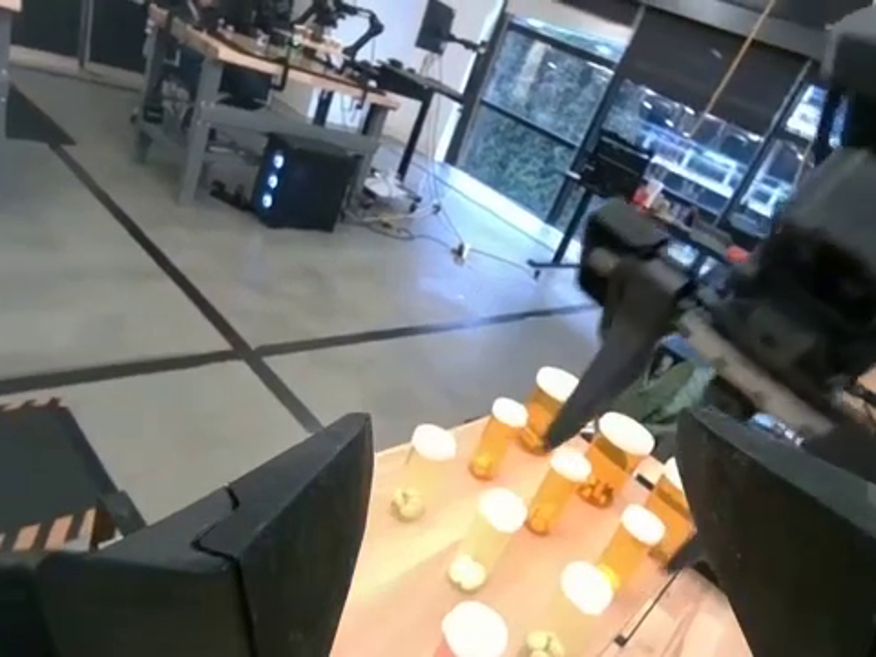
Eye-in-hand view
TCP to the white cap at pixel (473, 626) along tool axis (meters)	0.101
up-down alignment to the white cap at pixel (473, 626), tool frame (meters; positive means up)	-0.152
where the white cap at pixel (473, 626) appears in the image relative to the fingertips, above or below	below
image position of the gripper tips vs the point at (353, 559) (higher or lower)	higher
